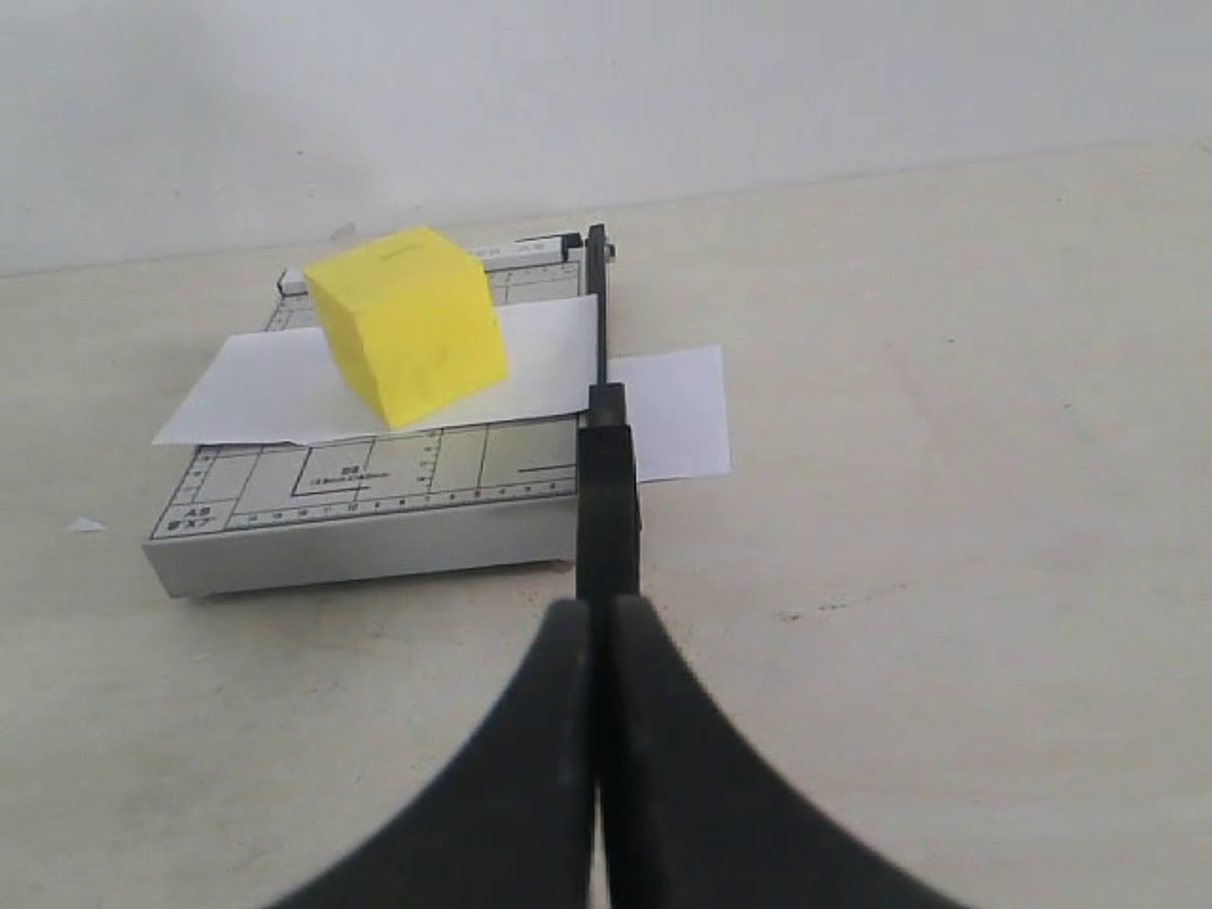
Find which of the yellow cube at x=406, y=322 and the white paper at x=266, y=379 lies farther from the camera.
The white paper.
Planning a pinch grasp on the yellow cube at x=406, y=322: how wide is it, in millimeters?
~77mm.
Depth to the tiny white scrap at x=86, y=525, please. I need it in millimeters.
~447mm.
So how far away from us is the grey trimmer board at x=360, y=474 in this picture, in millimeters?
~390mm.
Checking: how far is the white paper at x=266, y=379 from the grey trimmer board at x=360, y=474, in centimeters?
~10.4cm.
